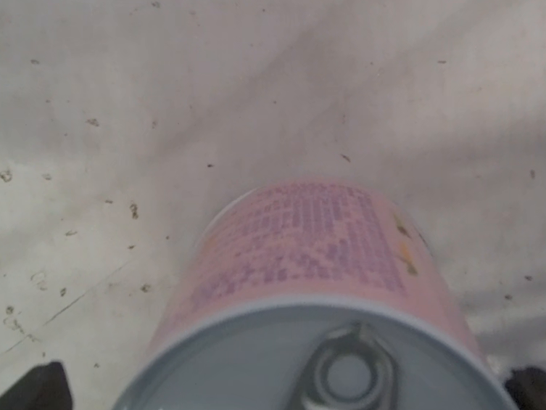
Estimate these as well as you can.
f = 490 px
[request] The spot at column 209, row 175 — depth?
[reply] 5.3 in.
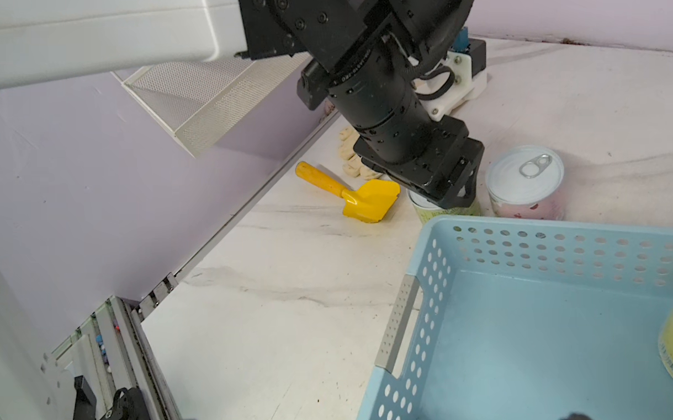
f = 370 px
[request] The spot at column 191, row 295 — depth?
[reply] 23.3 in.
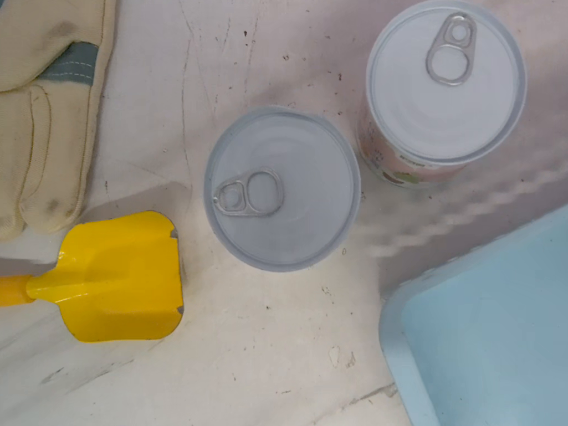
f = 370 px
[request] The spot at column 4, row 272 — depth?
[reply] 10.1 in.
